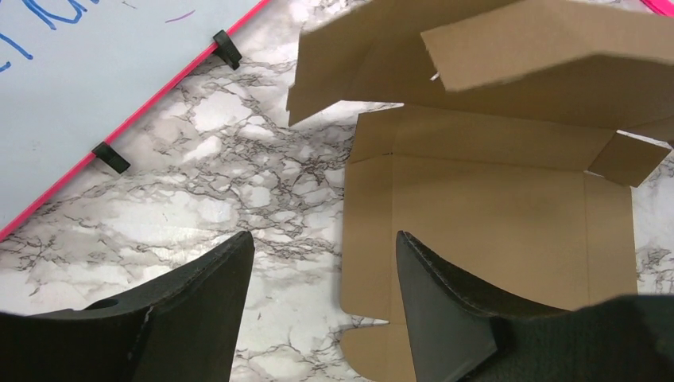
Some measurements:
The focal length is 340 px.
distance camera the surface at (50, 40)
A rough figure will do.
25 centimeters.

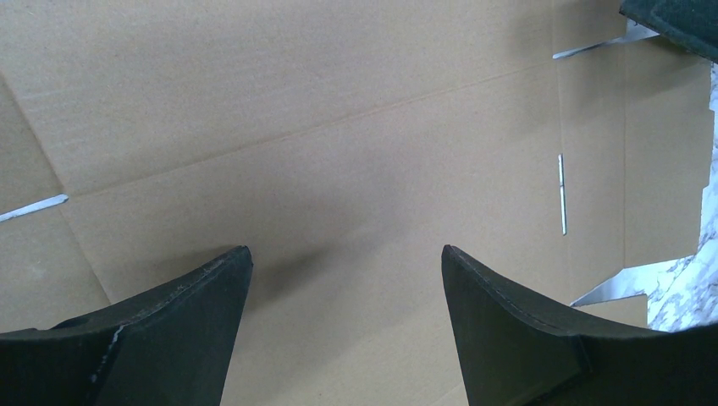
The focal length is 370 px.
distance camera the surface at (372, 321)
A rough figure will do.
19 centimeters.

